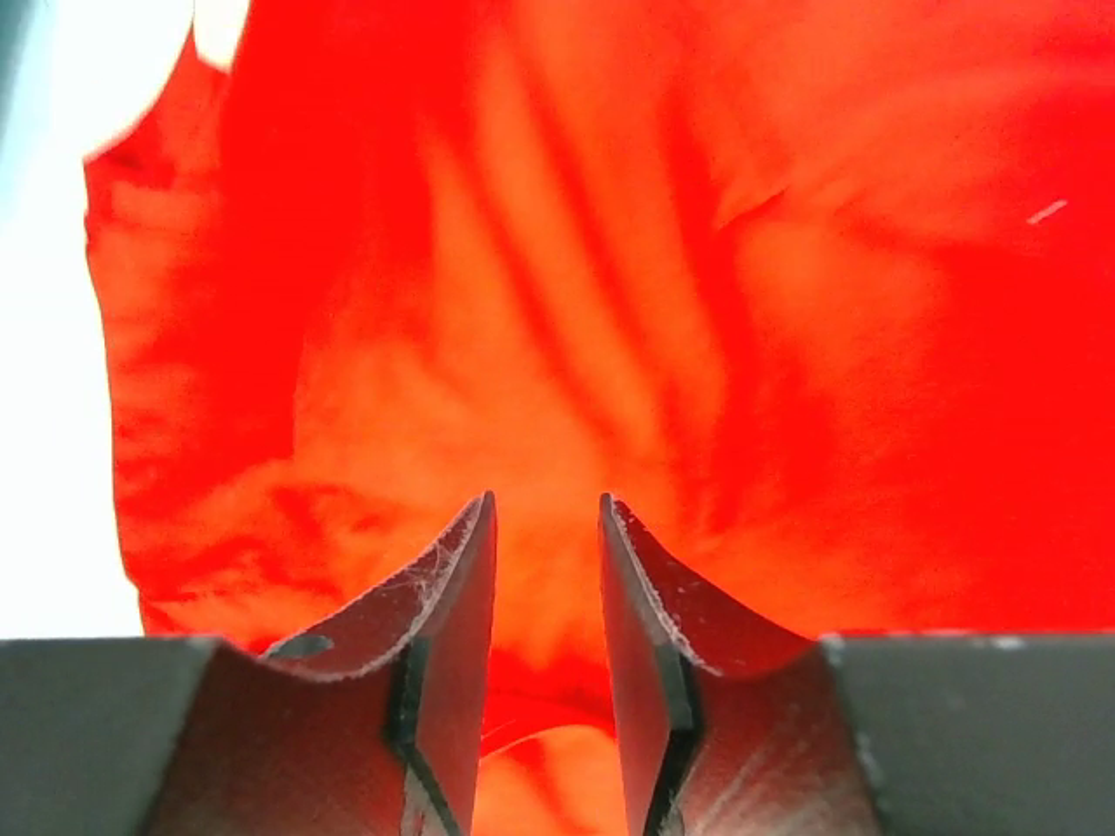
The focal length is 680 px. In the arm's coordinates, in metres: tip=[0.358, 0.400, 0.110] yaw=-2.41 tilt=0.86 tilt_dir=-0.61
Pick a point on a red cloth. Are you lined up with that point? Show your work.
Red cloth: at (756, 269)
Where the gripper would land if it went straight down: (613, 471)
Error right in the image ≈ 0.047 m
Error up in the image ≈ 0.066 m
Image right, in the arm's axes = (cos(yaw), sin(yaw)) = (cos(-2.41), sin(-2.41)) = (-0.744, -0.668)
Image up, in the arm's axes = (-sin(yaw), cos(yaw)) = (0.668, -0.744)
Move = error right · image right + error up · image up = 0.047 · (-0.744, -0.668) + 0.066 · (0.668, -0.744) = (0.009, -0.081) m
Goal = tip + move = (0.358, 0.400) + (0.009, -0.081) = (0.367, 0.319) m
Length of the move = √(0.009² + (-0.081)²) = 0.081 m
Lined up (within 0.02 m)? 0.081 ≥ 0.02, so no
